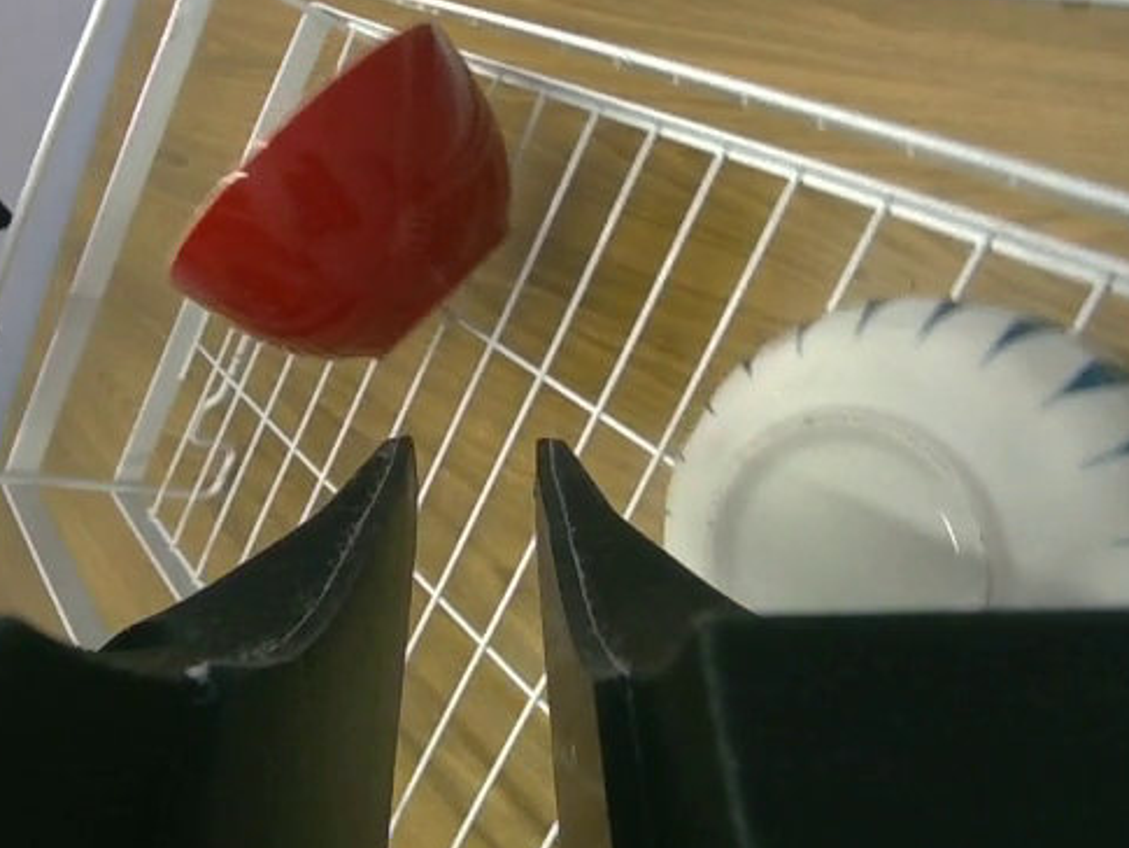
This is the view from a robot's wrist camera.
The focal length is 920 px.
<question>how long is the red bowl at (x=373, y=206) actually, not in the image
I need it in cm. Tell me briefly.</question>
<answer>9.7 cm.</answer>
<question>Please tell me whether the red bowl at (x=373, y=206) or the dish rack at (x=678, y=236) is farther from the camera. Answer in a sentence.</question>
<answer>I'd go with the dish rack.</answer>
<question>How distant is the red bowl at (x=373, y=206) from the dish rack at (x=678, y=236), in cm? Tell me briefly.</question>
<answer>approx 12.4 cm</answer>
